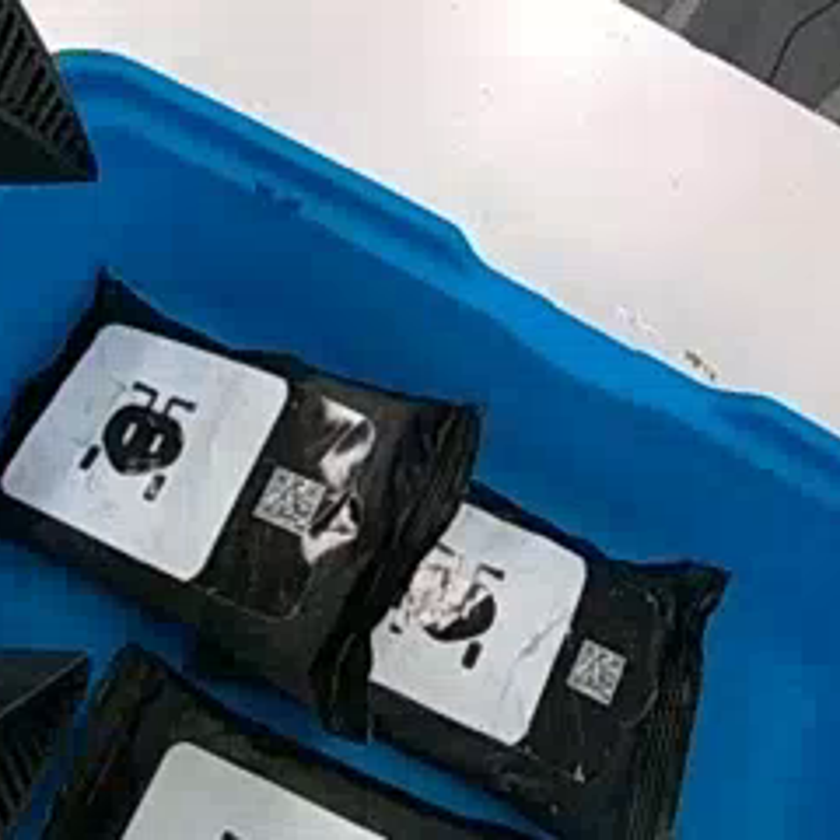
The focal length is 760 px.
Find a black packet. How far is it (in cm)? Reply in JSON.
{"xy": [239, 481], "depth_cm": 19.6}
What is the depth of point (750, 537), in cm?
22.7
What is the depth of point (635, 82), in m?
0.316
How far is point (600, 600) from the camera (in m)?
0.222
